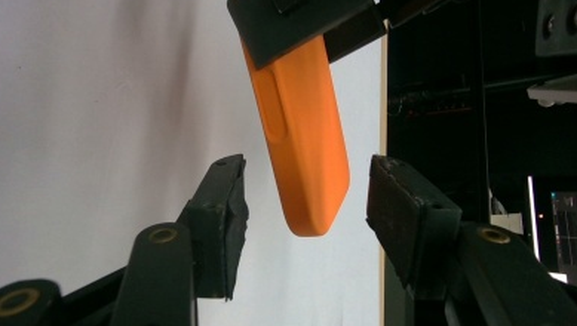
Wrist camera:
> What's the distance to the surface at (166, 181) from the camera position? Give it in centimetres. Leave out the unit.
17.2
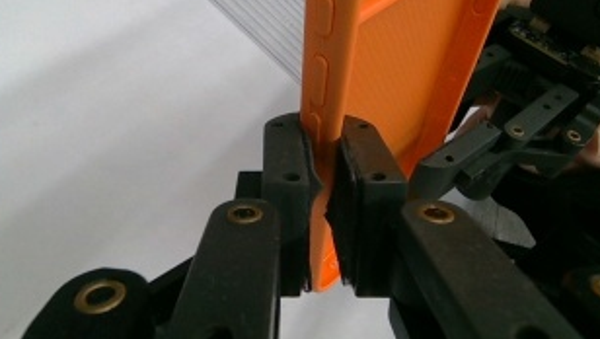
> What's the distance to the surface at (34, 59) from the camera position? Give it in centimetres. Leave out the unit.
20.8
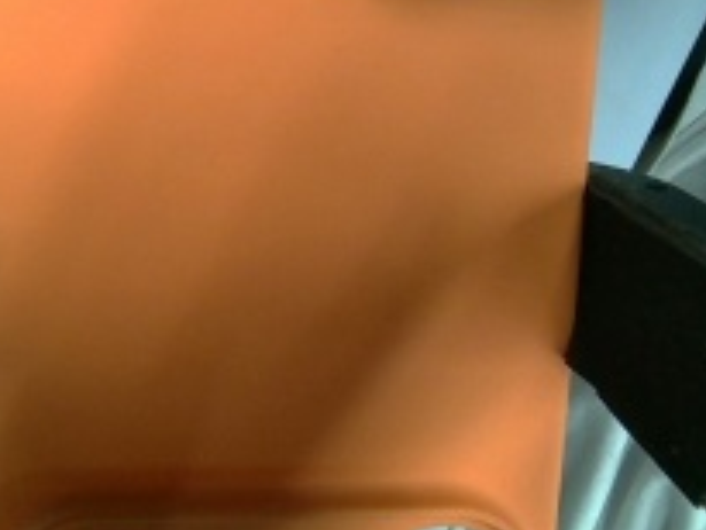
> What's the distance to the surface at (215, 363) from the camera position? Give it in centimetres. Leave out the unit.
8.8
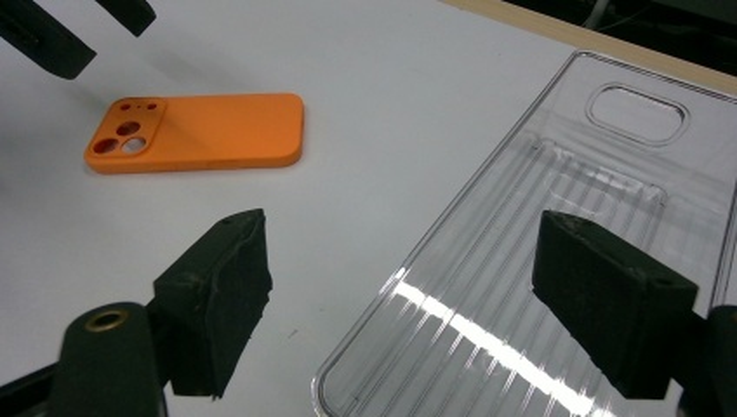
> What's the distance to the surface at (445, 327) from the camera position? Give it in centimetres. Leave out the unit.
20.1
